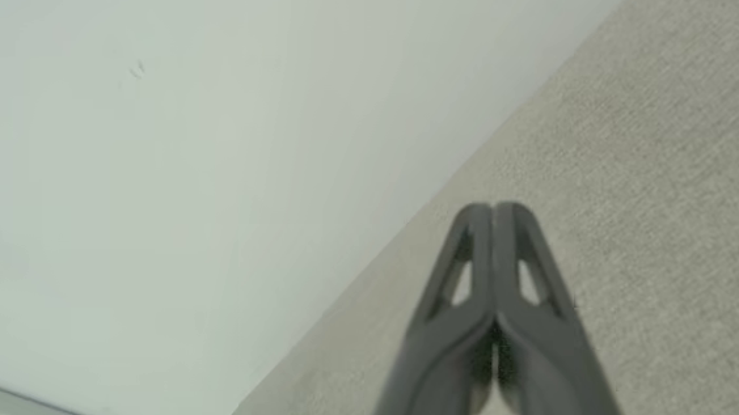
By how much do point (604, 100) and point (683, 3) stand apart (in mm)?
62

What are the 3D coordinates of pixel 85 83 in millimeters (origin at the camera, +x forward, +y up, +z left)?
(704, 128, 285)

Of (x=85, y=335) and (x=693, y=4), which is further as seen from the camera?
(x=85, y=335)

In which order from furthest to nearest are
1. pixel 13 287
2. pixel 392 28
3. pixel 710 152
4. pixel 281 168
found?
1. pixel 13 287
2. pixel 281 168
3. pixel 392 28
4. pixel 710 152

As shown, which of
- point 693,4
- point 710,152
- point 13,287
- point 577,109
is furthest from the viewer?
point 13,287

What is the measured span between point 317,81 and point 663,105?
0.439 meters

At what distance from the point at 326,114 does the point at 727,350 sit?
0.542 m

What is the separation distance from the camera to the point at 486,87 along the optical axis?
0.629 meters

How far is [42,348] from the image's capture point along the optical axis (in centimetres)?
98.0

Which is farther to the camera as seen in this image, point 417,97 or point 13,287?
point 13,287

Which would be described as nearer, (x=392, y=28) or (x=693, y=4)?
(x=693, y=4)

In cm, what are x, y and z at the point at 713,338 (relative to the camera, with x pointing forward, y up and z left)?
(18.3, -4.1, -10.5)

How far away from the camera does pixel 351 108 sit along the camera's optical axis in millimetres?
668

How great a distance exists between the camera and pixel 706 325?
0.187m

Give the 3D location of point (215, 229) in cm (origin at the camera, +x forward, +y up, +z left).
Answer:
(79.8, -2.5, 17.7)

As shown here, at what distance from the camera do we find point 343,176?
0.720m

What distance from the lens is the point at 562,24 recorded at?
1.890ft

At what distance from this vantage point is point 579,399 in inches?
2.49

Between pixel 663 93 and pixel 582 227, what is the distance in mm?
72

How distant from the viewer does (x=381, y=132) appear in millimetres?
679

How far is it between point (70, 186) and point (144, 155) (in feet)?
0.355

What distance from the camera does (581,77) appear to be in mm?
360

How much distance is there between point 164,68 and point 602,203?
527 millimetres
